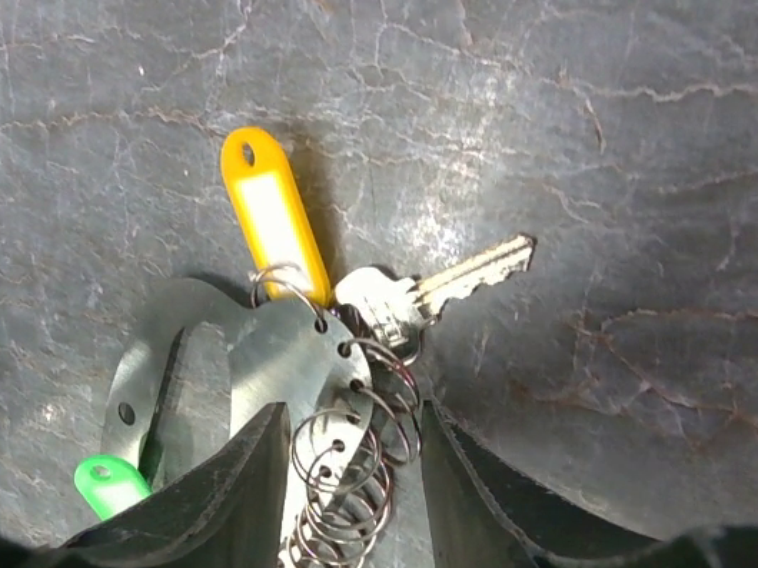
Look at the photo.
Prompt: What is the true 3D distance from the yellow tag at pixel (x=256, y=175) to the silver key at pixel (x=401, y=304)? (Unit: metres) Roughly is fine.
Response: roughly 0.04 metres

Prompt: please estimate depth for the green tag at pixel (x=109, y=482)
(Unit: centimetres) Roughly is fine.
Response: roughly 20 centimetres

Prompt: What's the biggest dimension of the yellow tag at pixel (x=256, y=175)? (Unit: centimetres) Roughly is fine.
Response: roughly 4 centimetres

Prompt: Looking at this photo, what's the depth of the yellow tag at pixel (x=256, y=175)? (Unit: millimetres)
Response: roughly 142 millimetres

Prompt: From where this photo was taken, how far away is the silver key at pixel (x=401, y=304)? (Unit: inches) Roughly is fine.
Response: roughly 6 inches

